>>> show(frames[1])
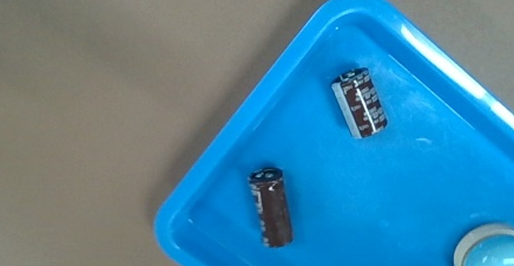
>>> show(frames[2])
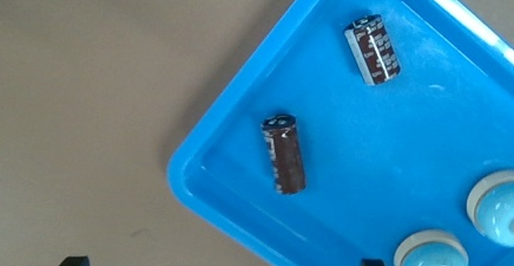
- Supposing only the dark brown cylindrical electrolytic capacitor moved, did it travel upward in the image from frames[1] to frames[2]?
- Yes
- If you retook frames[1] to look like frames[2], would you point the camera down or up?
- Down
